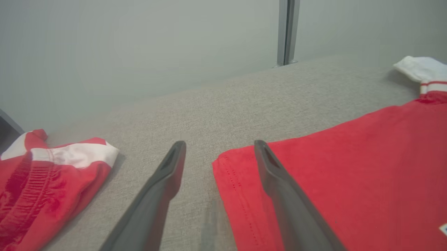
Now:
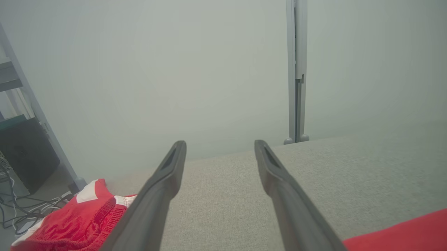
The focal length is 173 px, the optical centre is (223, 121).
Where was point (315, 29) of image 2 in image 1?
out of view
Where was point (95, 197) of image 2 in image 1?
[23, 153]
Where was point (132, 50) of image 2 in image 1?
out of view
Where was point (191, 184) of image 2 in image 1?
[158, 122]
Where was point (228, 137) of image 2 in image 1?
[206, 68]
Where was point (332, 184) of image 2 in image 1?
[353, 103]
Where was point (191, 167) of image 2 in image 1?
[157, 101]
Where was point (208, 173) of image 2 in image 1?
[181, 106]
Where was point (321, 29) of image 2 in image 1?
out of view
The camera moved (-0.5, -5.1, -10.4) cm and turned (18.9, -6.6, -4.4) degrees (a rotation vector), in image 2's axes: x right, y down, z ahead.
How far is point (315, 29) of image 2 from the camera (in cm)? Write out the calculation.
Match in image 1: out of view, so can't triangulate
Depth by eye: about 62.9 cm
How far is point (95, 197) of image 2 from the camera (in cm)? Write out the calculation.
Match in image 1: (23, 153)
Lens distortion: too large to triangulate
Depth by eye: about 35.1 cm
